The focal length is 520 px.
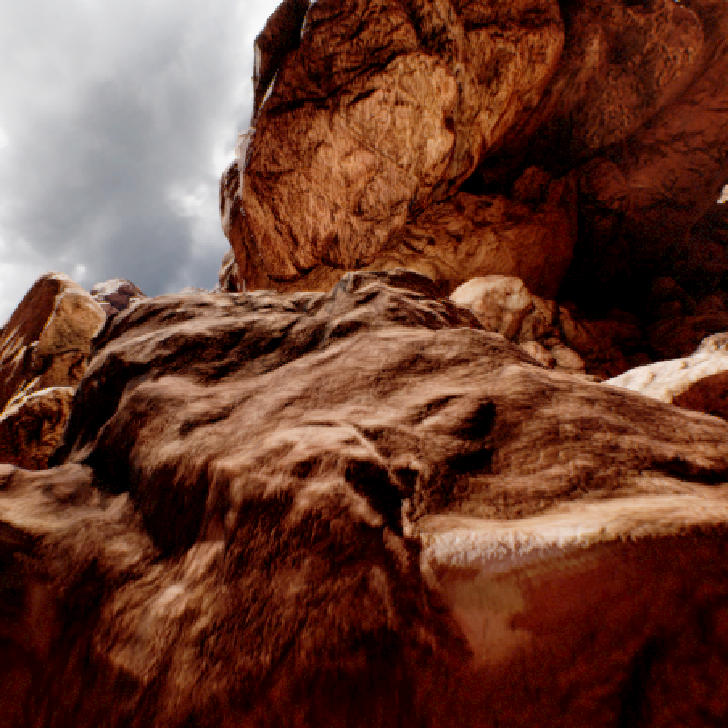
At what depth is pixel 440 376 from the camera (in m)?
8.41

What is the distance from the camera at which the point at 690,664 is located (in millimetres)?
4459

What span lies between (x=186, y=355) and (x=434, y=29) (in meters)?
25.5

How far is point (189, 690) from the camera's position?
531cm

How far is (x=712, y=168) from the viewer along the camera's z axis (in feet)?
121

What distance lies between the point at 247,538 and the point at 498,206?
3482 centimetres

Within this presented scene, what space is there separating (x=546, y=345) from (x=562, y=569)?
982 inches

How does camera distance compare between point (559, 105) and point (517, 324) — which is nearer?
point (517, 324)

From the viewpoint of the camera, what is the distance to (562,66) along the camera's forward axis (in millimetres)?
31685

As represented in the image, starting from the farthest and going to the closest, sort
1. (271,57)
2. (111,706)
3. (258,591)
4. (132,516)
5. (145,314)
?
(271,57) > (145,314) > (132,516) > (111,706) > (258,591)

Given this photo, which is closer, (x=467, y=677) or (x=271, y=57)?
(x=467, y=677)

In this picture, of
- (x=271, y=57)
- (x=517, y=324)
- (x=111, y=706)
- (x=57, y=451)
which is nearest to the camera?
(x=111, y=706)

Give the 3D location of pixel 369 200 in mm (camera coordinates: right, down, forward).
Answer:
(167, -9520, 30417)

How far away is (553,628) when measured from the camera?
181 inches

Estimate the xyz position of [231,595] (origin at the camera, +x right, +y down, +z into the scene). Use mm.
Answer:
(-1533, 2636, 5705)

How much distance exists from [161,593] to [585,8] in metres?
37.1

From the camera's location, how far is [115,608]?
650 centimetres

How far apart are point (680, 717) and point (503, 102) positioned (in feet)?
103

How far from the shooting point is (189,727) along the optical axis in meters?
5.14

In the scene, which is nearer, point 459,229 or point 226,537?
point 226,537

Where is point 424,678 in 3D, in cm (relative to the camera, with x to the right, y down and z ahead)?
(51, 279, 460)

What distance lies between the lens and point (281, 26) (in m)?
31.6

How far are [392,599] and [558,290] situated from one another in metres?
38.9
